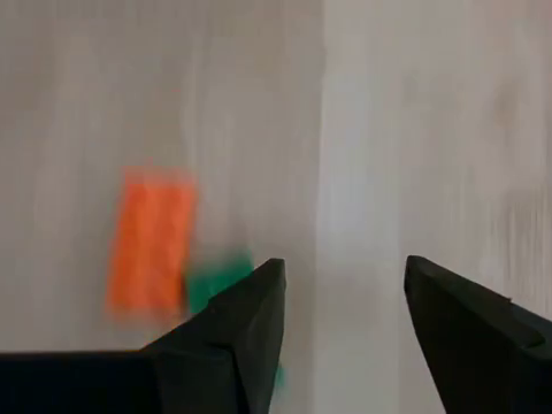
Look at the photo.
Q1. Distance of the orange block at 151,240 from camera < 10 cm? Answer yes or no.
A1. no

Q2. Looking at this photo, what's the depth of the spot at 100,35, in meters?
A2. That's 0.206 m.

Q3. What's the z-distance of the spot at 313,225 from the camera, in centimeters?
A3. About 19.9 cm from the camera.

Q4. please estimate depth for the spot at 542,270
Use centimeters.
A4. 20.1 cm.

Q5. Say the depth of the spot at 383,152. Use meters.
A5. About 0.205 m from the camera.

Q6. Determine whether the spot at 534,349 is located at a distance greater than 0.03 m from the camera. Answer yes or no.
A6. yes

